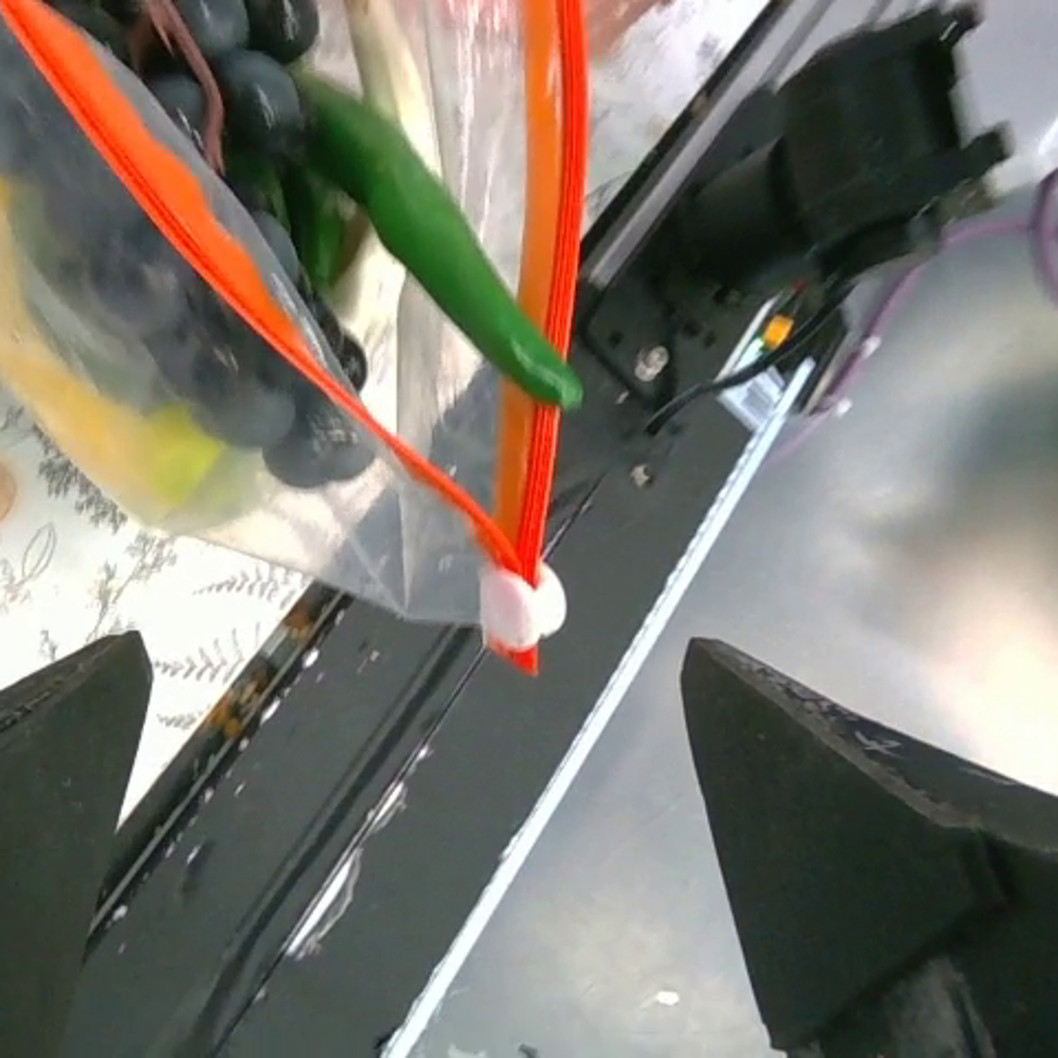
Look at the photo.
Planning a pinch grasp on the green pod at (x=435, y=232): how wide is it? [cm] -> 1.4 cm
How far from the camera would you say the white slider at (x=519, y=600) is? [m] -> 0.178 m
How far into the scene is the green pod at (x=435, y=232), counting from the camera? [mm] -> 168 mm
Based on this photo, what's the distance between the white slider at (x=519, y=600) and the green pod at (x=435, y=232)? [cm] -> 6.9 cm
